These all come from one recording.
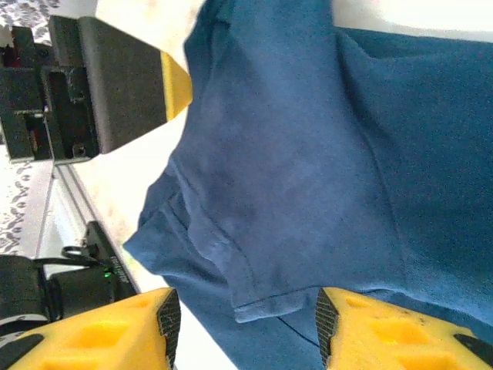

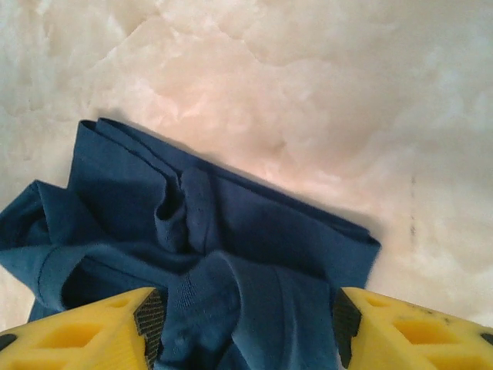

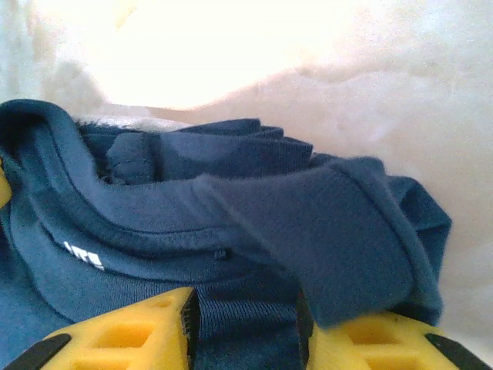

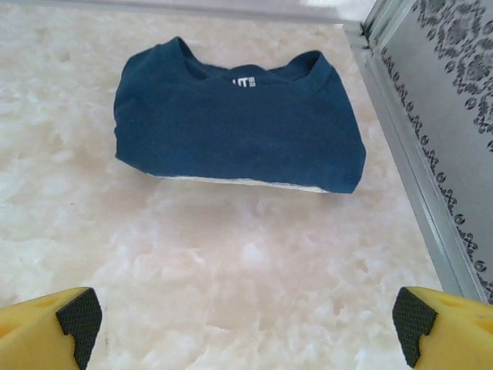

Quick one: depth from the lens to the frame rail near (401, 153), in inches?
The camera is 15 inches from the frame rail near (401, 153).

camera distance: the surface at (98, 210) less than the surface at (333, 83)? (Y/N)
Y.

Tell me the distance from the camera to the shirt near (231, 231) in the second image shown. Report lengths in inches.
Depth: 7 inches.

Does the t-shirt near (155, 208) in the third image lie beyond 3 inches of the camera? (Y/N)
Y.

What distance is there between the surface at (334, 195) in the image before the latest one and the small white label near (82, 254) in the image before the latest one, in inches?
My estimate is 4 inches.

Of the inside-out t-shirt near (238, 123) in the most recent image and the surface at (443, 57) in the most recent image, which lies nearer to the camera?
The inside-out t-shirt near (238, 123) in the most recent image, it seems.

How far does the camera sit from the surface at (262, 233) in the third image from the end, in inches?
Depth: 7 inches.

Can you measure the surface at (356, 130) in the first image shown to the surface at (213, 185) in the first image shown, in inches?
They're about 5 inches apart.

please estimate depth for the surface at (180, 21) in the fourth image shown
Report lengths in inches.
The camera is 16 inches from the surface at (180, 21) in the fourth image shown.

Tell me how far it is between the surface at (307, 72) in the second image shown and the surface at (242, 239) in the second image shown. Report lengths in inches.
I'd say 4 inches.

